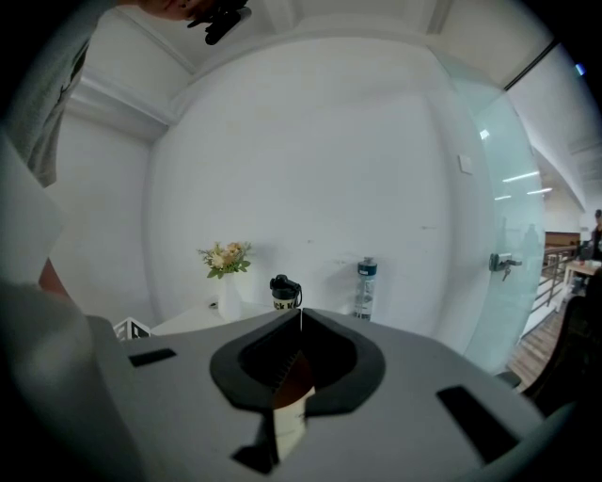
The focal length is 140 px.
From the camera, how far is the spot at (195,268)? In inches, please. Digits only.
29.0

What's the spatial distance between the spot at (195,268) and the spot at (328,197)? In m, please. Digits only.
0.848

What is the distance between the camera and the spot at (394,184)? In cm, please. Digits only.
48.2

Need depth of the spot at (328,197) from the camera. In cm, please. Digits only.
54.4

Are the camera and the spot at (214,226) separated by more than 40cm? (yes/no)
yes

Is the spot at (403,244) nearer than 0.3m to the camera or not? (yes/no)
no

